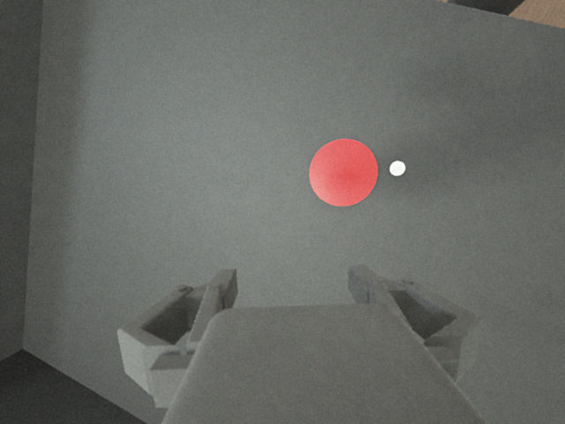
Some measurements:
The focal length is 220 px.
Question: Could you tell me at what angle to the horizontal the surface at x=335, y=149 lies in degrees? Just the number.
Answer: 0

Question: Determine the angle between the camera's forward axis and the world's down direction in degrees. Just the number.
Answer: 16

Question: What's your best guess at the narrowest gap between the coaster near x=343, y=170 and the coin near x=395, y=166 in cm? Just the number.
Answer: 1.7

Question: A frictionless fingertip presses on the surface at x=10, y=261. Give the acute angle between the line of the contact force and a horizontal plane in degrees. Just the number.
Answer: 0

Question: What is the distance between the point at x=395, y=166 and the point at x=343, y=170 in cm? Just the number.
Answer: 7.1

